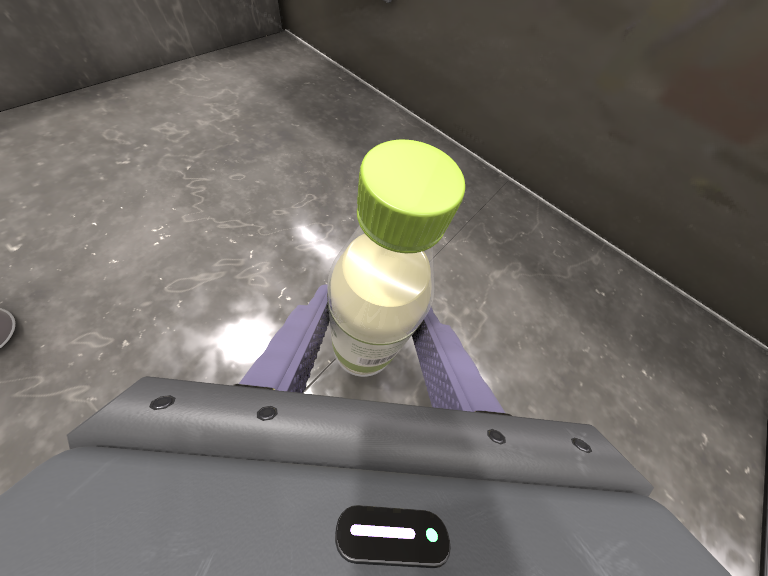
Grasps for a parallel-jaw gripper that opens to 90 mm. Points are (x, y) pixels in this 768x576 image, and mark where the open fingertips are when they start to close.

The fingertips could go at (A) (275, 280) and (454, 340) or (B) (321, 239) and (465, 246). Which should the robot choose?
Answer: B

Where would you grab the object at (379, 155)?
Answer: [[329, 215], [461, 254]]

